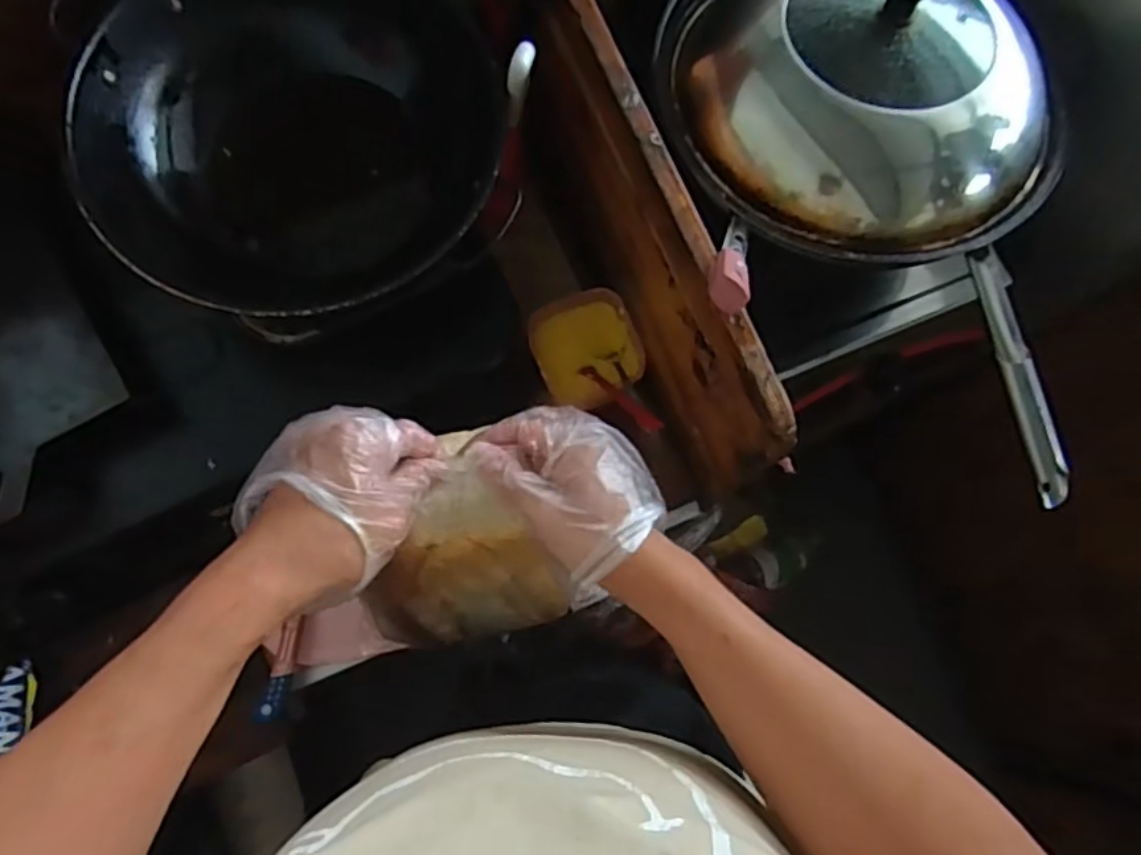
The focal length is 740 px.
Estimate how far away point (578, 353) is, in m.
0.683
